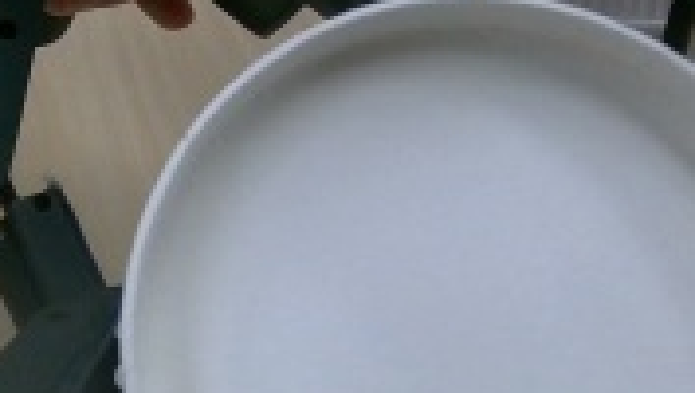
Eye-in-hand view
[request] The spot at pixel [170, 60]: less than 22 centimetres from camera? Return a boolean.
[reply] false
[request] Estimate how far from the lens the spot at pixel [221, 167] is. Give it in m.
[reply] 0.081 metres
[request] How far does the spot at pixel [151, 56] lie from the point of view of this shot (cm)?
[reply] 41.2 centimetres
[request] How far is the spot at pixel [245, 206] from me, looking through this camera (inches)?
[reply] 3.2 inches
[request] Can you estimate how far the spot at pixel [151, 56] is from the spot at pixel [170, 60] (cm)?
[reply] 1.1 centimetres
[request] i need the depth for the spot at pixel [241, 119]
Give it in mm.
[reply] 81 millimetres
